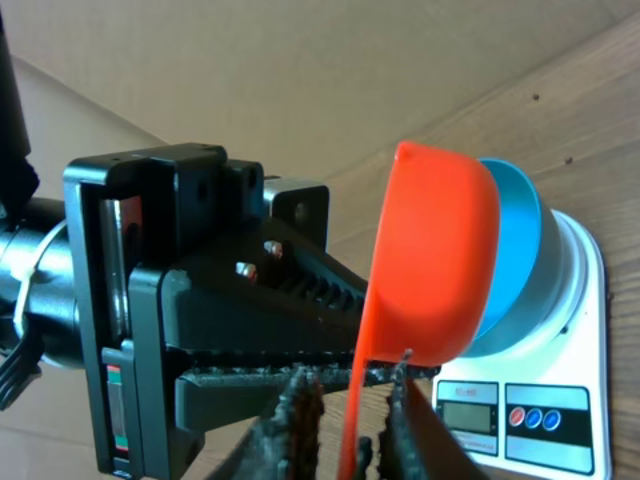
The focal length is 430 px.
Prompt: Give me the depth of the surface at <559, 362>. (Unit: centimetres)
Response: about 30.3 cm

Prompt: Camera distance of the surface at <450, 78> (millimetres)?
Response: about 549 mm

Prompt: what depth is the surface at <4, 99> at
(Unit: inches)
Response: about 5.9 in

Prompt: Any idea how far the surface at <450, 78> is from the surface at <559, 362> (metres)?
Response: about 0.389 m

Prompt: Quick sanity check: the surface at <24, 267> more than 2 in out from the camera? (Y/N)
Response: Y

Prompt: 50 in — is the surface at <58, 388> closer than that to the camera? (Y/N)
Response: Y

